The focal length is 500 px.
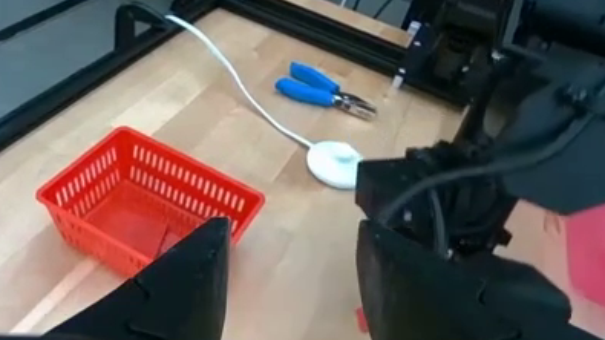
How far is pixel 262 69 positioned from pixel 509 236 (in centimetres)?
42.8

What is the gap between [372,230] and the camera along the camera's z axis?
0.10 metres

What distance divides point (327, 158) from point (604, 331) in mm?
312

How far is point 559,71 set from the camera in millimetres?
308

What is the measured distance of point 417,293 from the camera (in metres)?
0.08

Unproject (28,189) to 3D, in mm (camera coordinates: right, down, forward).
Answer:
(-255, 18, 435)

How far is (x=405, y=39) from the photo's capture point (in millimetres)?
874

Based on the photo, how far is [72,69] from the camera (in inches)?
81.11

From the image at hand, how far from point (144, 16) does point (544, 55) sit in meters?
0.53

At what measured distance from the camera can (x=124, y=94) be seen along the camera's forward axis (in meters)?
0.57

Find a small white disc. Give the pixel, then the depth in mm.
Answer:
[334,161], 572 mm

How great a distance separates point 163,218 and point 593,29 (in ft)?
1.18

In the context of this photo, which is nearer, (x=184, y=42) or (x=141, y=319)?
(x=141, y=319)

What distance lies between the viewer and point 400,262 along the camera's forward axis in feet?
0.28

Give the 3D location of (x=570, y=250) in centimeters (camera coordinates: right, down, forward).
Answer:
(28.6, 8.6, 57.1)

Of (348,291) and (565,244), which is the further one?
(565,244)

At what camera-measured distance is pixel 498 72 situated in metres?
0.33

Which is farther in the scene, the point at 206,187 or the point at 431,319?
the point at 206,187
